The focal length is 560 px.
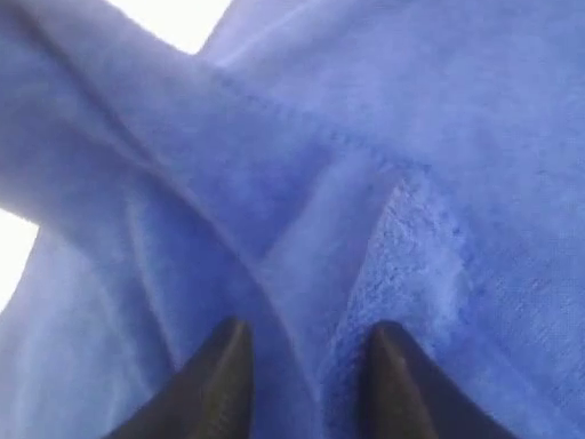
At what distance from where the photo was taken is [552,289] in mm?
124

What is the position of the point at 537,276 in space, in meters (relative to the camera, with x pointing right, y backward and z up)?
(0.055, -0.127, -0.013)

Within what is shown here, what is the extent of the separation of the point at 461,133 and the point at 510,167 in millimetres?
15

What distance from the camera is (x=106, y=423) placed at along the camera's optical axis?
157 millimetres

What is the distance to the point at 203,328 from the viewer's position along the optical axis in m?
0.15

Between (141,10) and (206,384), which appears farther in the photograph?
(141,10)

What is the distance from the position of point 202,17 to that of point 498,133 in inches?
4.56

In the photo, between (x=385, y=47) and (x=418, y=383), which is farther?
(x=385, y=47)

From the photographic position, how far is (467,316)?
0.421ft

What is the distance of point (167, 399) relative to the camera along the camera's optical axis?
0.08m

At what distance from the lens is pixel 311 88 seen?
16.3 cm

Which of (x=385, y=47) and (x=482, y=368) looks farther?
(x=385, y=47)

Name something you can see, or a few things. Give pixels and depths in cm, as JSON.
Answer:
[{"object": "blue towel", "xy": [495, 135], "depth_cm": 13.8}]

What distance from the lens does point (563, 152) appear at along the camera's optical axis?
130 mm

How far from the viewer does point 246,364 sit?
0.352ft

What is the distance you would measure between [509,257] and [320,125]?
6.1 centimetres

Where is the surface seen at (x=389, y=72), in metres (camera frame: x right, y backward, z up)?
(0.027, -0.155, 0.041)
